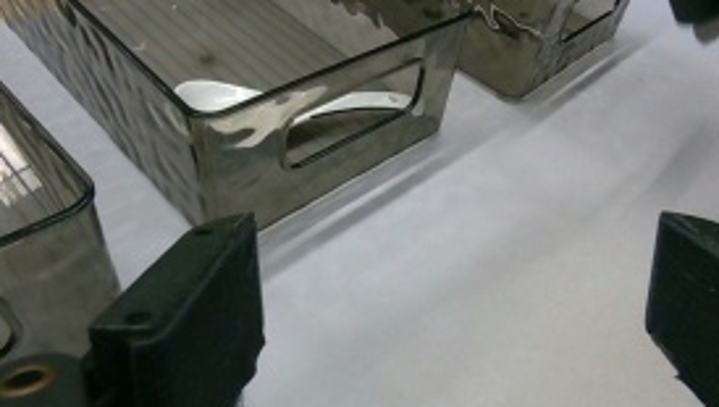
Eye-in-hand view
[request] distance camera pixel <51, 371>
Use centimeters.
[reply] 6.7
[request] Can you tell me whether pixel <612, 40> or pixel <610, 127> is closer to the camera?
[reply] pixel <610, 127>
[request] Estimate how far pixel <127, 353> lies from pixel <612, 40> in the physical scene. Use centimeters.
[reply] 44.6
[request] Looking at this photo, would you say pixel <127, 353> is nearer to the camera than pixel <77, 319>? (yes/no)
[reply] yes
[request] camera to pixel <366, 379> distance pls
Use centimeters.
[reply] 22.3
